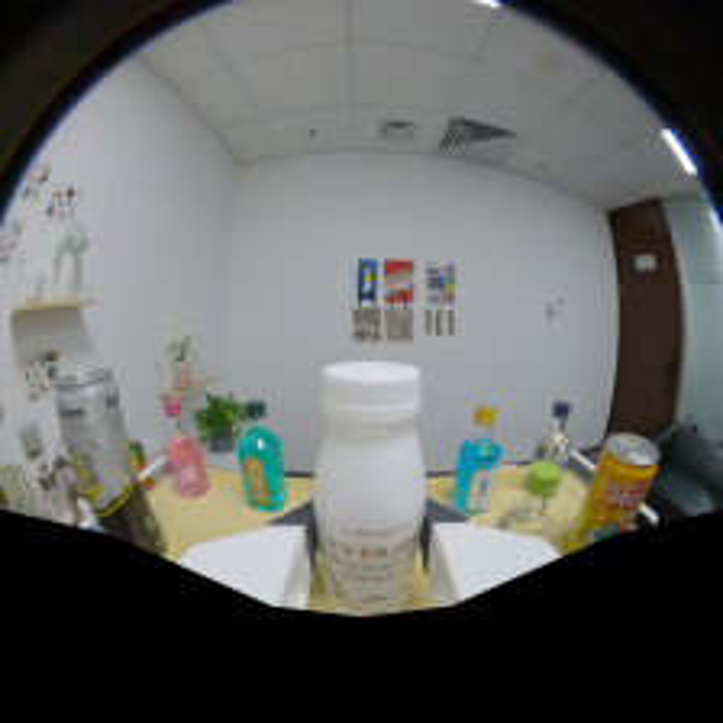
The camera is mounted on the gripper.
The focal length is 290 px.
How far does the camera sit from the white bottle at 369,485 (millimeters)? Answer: 97 mm
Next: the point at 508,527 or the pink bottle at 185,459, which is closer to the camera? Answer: the point at 508,527
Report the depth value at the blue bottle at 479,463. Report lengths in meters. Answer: 0.208 m
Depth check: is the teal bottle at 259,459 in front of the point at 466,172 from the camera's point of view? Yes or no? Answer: yes
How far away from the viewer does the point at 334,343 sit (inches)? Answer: 75.6 in
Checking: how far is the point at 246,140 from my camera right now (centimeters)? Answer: 138.0 cm
